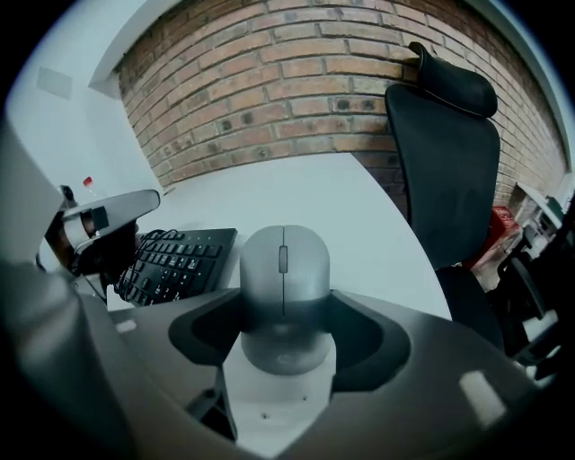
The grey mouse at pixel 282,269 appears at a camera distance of 7.7cm.
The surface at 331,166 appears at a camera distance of 32.2cm.
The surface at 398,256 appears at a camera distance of 12.8cm.
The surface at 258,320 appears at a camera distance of 7.3cm.
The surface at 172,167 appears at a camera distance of 48.1cm.
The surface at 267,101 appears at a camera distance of 31.3cm.
